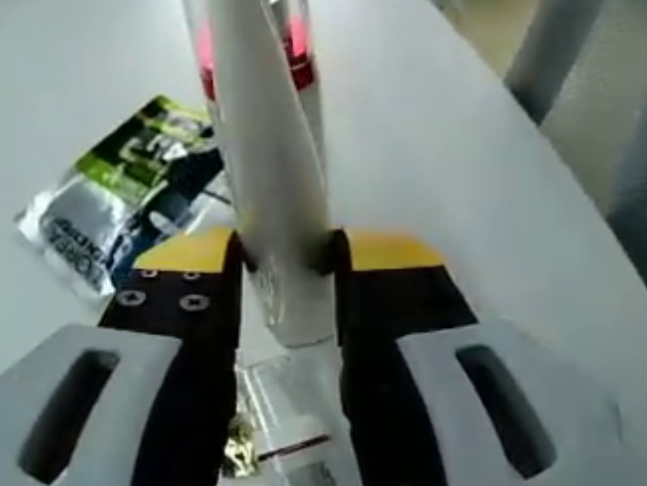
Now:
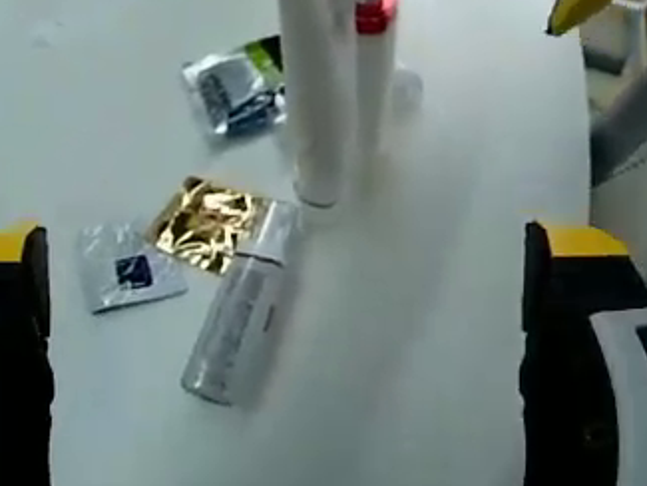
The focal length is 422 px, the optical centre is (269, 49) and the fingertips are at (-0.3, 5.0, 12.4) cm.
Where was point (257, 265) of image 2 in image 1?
[292, 460]
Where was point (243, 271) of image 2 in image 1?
[281, 478]
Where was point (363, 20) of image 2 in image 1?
[296, 72]
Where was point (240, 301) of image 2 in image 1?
out of view
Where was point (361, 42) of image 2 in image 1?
[303, 101]
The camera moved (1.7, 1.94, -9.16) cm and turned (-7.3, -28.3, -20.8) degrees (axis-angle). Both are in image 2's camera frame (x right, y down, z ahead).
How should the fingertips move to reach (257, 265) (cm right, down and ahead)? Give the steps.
Same point in image 1: (292, 460)
Lens distortion: too large to triangulate
Depth: about 19.6 cm
Right of the camera: about -0.6 cm
Down from the camera: about 11.1 cm
From the fingertips = (right, down, depth) - fingertips = (-0.6, 11.1, 19.6) - (-0.3, 5.0, 12.4) = (-0.3, 6.1, 7.2) cm
Between the fingers? no
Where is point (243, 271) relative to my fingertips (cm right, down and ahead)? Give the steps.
Same point in image 1: (281, 478)
Lens distortion: too large to triangulate
Depth: about 19.4 cm
Right of the camera: about -1.3 cm
Down from the camera: about 11.4 cm
From the fingertips = (right, down, depth) - fingertips = (-1.3, 11.4, 19.4) - (-0.3, 5.0, 12.4) = (-1.0, 6.4, 7.0) cm
Between the fingers? no
